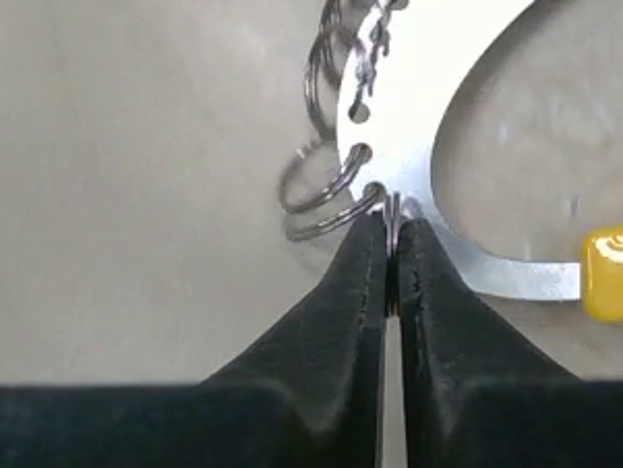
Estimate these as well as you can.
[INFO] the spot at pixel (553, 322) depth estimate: 0.165 m
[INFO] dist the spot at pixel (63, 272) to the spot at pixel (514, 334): 0.125 m
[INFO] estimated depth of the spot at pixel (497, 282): 0.164 m
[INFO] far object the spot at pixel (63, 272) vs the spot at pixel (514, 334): the spot at pixel (63, 272)
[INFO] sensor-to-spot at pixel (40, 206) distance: 0.189 m
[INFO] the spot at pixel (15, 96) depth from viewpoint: 0.190 m
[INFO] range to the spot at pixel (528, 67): 0.165 m
